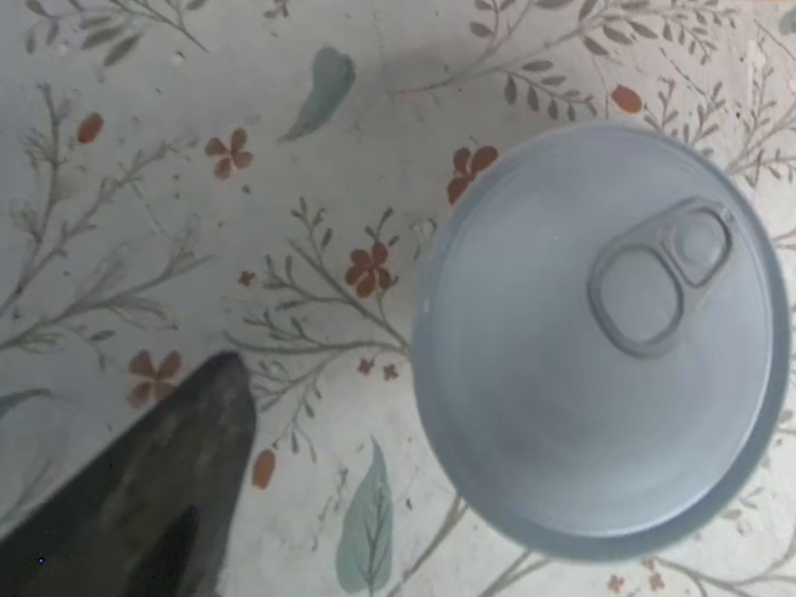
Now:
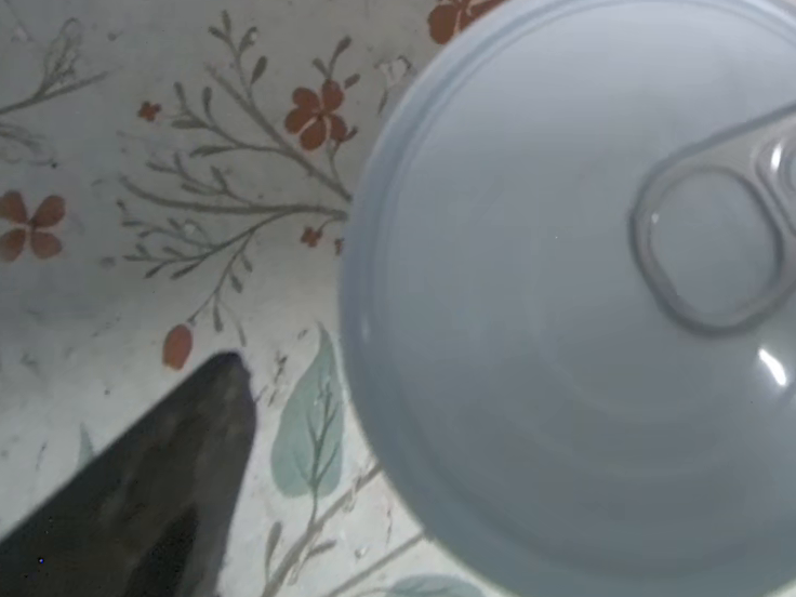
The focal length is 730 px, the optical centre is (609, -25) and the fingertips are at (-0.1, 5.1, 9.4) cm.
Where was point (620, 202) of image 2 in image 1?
[580, 276]
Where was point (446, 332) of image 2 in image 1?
[477, 371]
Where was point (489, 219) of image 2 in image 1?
[499, 294]
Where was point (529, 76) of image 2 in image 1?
[513, 202]
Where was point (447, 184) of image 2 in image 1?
[472, 273]
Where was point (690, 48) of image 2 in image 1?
[612, 172]
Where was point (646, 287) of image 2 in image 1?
[600, 330]
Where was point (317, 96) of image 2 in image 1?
[368, 255]
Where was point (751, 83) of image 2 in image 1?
[653, 191]
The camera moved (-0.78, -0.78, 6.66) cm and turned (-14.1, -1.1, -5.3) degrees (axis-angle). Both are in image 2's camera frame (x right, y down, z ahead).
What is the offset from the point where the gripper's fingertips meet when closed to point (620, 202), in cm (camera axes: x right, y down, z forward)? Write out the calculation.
Same point in image 1: (580, 276)
Lens distortion: small, but non-square pixels can throw off triangulation
Depth by eye ≈ 9.1 cm
Right of the camera ≈ 0.1 cm
Down from the camera ≈ 2.6 cm
Offset = (right, down, depth) − fingertips = (0.1, 2.6, 9.1) − (-0.1, 5.1, 9.4) = (0.2, -2.5, -0.3) cm
If I closed now, would that point be between the fingertips? no
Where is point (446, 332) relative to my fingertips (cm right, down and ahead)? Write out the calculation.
Same point in image 1: (477, 371)
Lens distortion: small
Corrected for the turn = (477, 371) rotated by (14.1, 1.1, 5.3) degrees = (478, 150)
Disparity in y = 150 − 332 = -182 px
Pixels from centre = 150 − (-25) = 175 px
Depth = (focal length × move down − pixels from centre × move ahead) ÷ disparity = (730 × (-0.78) − 175 × 6.66) ÷ (-182) = (-569.4 − 1165.5) ÷ (-182) = -1734.9 ÷ (-182) = 9.5 cm
Right of the camera ≈ -2.1 cm
Down from the camera ≈ 4.4 cm
Offset = (right, down, depth) − fingertips = (-2.1, 4.4, 9.5) − (-0.1, 5.1, 9.4) = (-2.0, -0.7, 0.1) cm
If I closed now, would that point be between the fingertips? maybe
